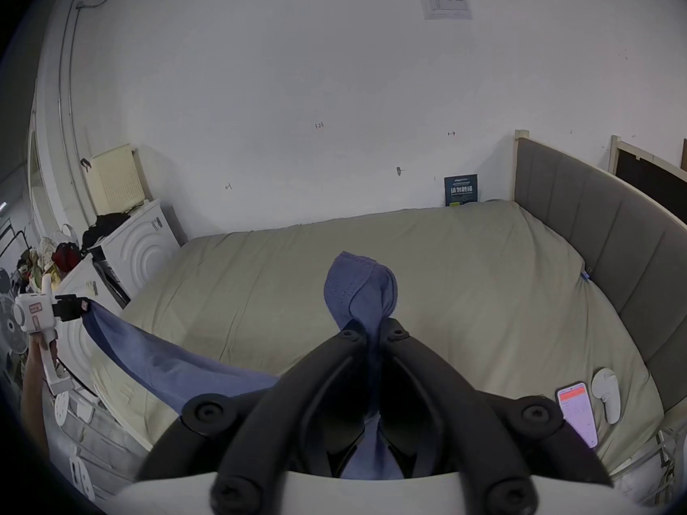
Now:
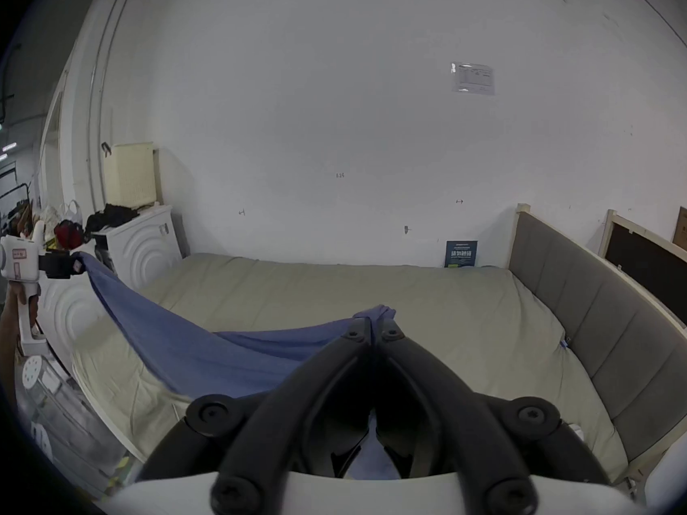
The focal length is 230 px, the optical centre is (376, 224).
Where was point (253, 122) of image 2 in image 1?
[221, 93]
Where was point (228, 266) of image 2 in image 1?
[223, 244]
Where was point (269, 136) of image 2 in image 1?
[239, 103]
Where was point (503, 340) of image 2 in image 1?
[517, 277]
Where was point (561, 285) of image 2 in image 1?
[574, 211]
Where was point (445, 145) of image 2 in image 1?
[426, 75]
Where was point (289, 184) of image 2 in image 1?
[268, 146]
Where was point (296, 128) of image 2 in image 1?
[265, 87]
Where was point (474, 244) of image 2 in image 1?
[474, 178]
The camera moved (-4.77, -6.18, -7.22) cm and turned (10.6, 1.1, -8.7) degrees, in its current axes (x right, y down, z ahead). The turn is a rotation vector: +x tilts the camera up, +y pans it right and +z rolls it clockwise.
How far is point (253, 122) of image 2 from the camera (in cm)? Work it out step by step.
Same point in image 1: (221, 93)
Lens distortion: too large to triangulate
Depth ≈ 107.9 cm
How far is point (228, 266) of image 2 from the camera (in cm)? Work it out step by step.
Same point in image 1: (223, 244)
Lens distortion: too large to triangulate
Depth ≈ 112.5 cm
